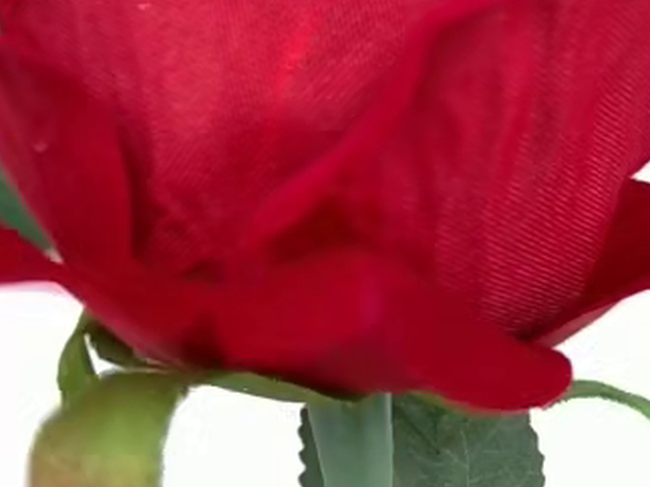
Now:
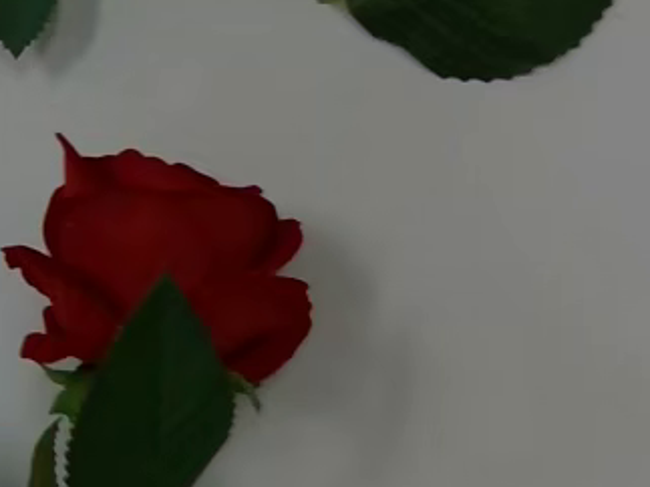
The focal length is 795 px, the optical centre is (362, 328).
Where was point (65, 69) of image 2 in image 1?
out of view
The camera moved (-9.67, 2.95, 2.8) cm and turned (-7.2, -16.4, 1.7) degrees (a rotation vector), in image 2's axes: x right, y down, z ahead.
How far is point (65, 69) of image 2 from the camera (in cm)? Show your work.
In image 1: out of view, so can't triangulate
Depth by eye ~ 28.7 cm
